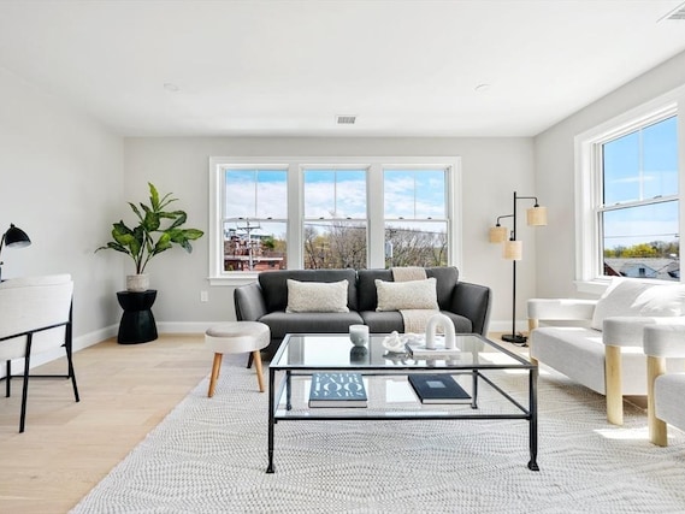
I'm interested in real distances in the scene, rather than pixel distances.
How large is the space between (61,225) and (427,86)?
3.66 meters

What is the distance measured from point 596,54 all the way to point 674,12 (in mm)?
495

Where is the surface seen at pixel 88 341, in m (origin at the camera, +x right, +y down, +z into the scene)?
(-2.69, 0.89, 3.78)

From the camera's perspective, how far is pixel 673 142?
2.82 metres

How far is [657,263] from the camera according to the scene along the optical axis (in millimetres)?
2983

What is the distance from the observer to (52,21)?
7.29ft

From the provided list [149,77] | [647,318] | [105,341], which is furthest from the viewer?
[105,341]

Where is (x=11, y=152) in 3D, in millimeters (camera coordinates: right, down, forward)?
(-2676, -847, 2877)

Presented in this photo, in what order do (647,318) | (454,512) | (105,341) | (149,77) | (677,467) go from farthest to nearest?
(105,341) > (149,77) > (647,318) > (677,467) > (454,512)

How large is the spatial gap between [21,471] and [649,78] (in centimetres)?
475

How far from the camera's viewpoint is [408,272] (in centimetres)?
371

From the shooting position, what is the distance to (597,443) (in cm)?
184

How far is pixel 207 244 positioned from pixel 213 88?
1925mm

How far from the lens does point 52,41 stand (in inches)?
95.9

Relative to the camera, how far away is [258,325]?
269 centimetres

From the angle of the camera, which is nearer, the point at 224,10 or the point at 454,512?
the point at 454,512

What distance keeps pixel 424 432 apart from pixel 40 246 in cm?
353

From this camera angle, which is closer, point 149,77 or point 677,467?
point 677,467

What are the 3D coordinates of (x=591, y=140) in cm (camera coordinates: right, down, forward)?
(248, -116, 363)

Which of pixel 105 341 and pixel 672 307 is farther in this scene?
pixel 105 341

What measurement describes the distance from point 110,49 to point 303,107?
1625mm

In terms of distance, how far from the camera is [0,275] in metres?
2.61

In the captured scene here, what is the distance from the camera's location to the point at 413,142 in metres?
4.50
